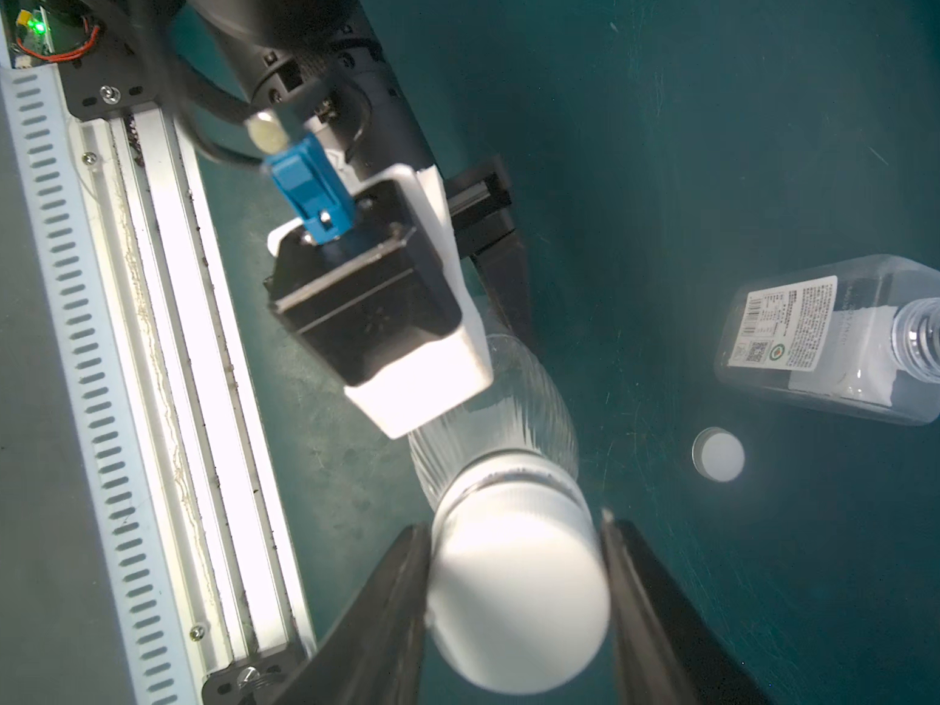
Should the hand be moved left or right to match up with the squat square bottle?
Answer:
Right
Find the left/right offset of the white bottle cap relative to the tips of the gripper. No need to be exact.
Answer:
3 millimeters left
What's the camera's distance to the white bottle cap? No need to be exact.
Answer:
85 millimeters
